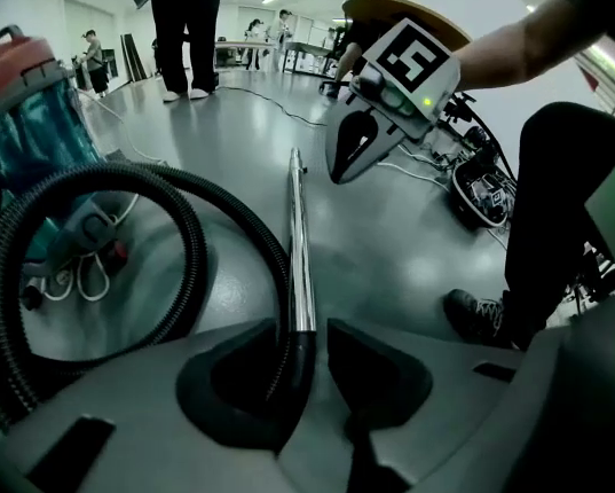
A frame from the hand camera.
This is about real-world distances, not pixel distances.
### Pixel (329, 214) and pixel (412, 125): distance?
approx. 27.0 cm

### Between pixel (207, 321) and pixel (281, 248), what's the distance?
approx. 16.4 cm

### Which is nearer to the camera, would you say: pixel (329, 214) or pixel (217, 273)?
pixel (217, 273)

